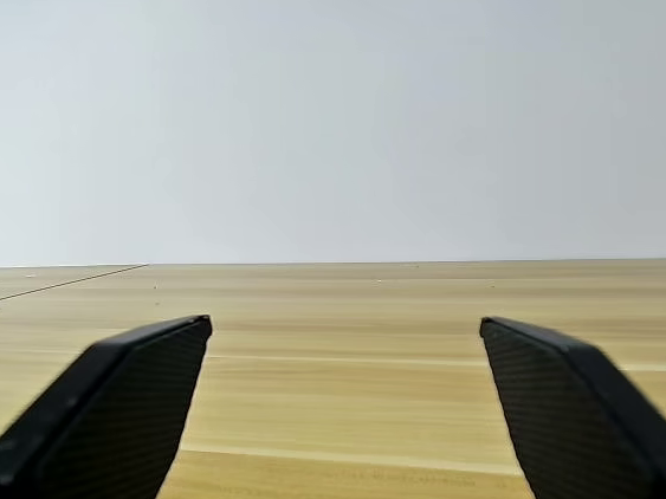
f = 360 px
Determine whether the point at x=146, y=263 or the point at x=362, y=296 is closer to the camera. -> point at x=362, y=296
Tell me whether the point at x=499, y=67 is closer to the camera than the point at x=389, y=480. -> No.
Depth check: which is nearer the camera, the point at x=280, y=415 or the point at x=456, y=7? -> point at x=280, y=415
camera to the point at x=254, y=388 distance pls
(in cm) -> 24.4
